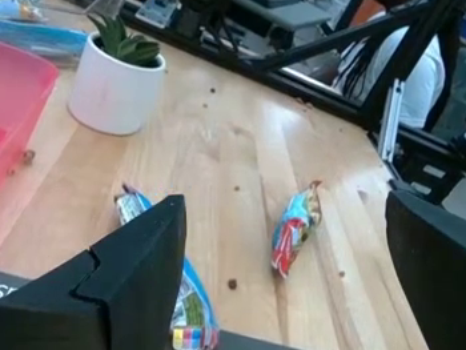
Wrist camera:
If you want to line up with the wrapper @ (302,213), is it a left or a right move? Tell me briefly.
My answer: right.
Please tell me if, in the camera image, the end effector must shift up or down to be aimed at the wrapper @ (302,213). Tell me briefly.
I'd say down.
Would the hand remain short of the wrapper @ (302,213) following a 100 mm forward move along its axis?
Yes.
